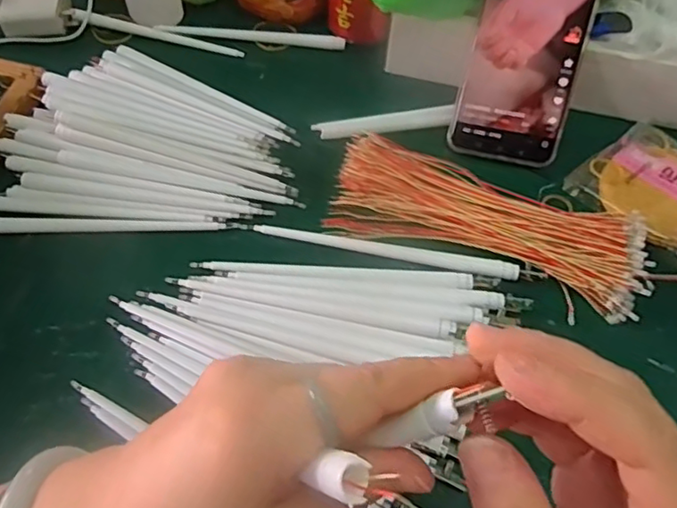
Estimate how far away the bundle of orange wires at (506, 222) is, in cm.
40.6
